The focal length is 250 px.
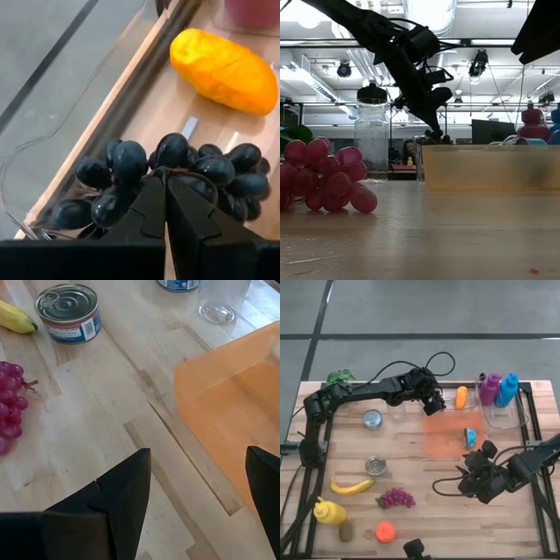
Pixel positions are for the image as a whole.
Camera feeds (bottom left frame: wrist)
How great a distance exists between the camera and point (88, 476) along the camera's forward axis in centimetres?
28.7

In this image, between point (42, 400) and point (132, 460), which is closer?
point (132, 460)

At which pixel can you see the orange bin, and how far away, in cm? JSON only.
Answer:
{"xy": [267, 413], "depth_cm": 31.4}

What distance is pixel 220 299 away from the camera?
0.43 meters

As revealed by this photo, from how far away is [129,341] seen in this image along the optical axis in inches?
15.30

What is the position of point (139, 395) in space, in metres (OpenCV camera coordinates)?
(0.001, -0.032, 0.338)

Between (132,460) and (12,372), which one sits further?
(12,372)

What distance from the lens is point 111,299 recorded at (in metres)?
0.44

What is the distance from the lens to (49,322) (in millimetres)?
362

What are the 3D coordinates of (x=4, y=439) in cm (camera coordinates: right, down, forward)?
(-14.4, 2.1, 29.8)

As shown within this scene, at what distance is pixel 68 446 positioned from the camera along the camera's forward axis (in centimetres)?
30.7

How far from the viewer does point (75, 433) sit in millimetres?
315

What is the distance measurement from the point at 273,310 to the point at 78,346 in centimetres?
33.7

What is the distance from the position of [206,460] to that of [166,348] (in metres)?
0.18

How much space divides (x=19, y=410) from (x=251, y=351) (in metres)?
0.30

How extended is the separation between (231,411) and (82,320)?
0.24 meters

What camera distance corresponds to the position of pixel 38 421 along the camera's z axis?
326mm

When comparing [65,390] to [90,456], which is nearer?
[90,456]
